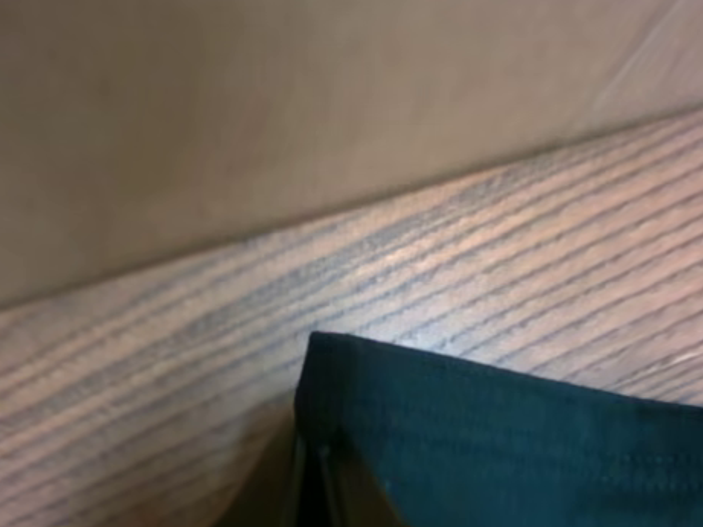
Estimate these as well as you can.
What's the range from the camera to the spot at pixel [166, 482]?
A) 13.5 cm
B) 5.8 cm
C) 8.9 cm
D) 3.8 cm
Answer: A
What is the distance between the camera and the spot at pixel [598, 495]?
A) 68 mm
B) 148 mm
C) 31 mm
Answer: B
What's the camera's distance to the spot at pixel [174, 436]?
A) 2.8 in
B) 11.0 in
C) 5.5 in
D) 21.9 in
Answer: C
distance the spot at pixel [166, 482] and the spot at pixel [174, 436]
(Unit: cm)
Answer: 1.2 cm
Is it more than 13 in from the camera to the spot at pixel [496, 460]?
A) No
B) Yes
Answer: A
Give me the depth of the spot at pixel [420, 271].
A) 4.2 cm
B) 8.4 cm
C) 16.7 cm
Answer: C
